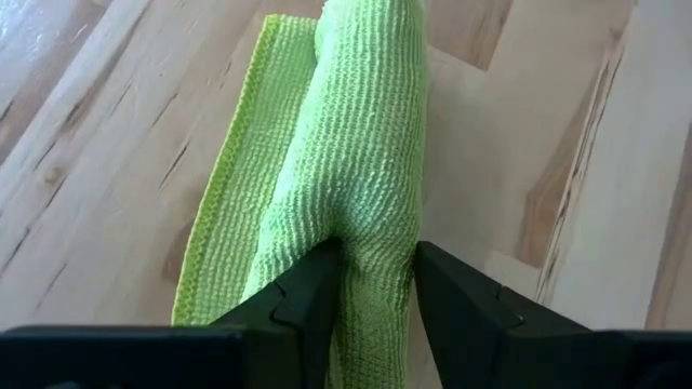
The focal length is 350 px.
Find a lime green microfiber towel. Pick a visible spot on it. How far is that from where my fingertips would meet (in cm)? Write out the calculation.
Where the fingertips would meet: pixel (381, 259), depth ≈ 11.0 cm
Lime green microfiber towel: pixel (318, 173), depth ≈ 9.5 cm
Forward = object depth - fingertip depth = 9.5 - 11.0 = -1.5 cm
Right of the fingertips ≈ -1.8 cm
Down from the fingertips ≈ -2.6 cm
Total distance = √(forward² + right² + down²) = √((-1.5)² + (-1.8)² + (-2.6)²) = 3.5 cm
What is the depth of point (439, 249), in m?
0.10
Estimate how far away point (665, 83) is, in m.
0.12
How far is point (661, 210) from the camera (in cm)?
11.2
